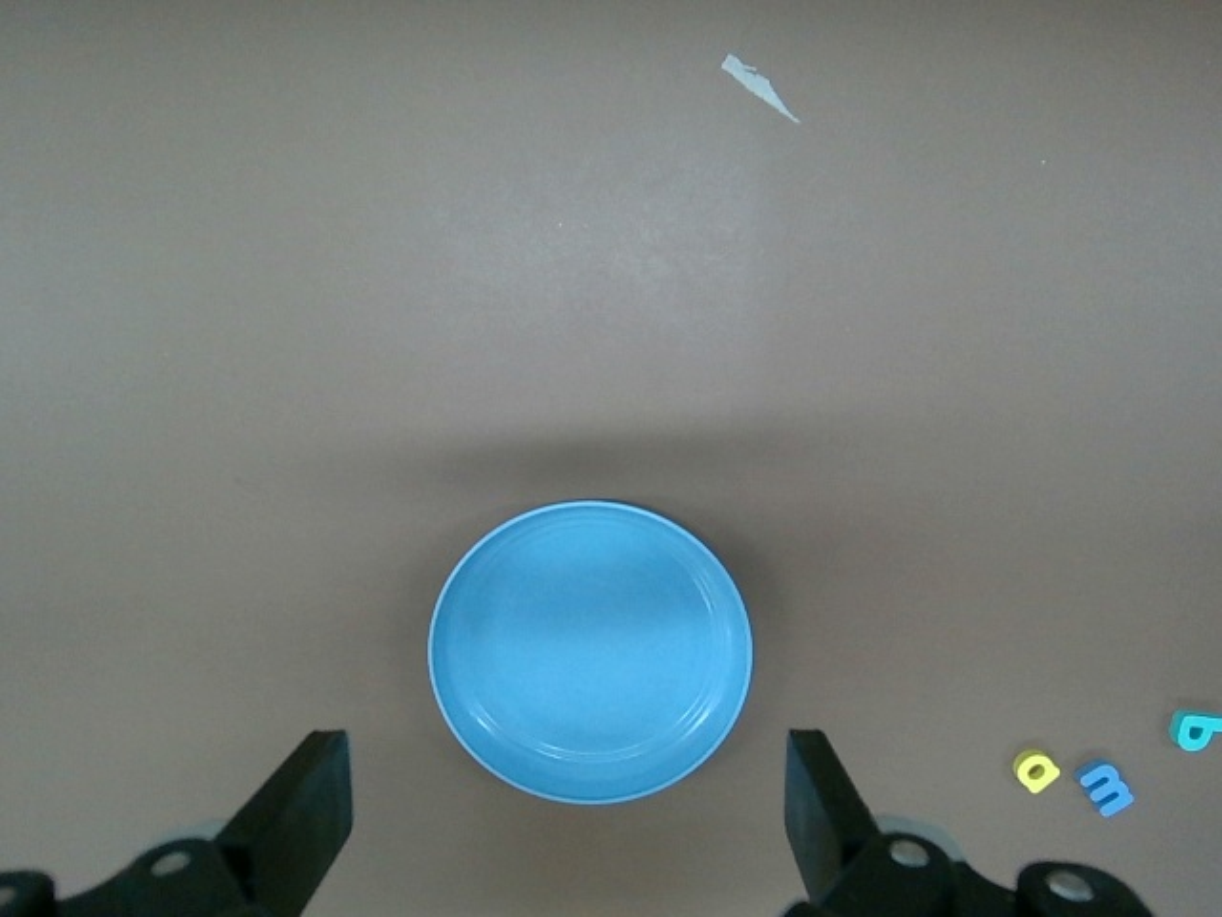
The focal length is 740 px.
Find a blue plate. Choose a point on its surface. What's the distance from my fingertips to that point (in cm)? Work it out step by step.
Where the fingertips would meet: at (570, 746), depth ≈ 16.4 cm
Blue plate: at (592, 631), depth ≈ 46.7 cm
Ahead = object depth - fingertip depth = 46.7 - 16.4 = 30.3 cm
Right of the fingertips ≈ -0.5 cm
Down from the fingertips ≈ 4.1 cm
Distance = √(ahead² + right² + down²) = √(30.3² + (-0.5)² + 4.1²) = 30.6 cm
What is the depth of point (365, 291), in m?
0.436
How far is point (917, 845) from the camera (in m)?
0.105
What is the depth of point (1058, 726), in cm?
48.6
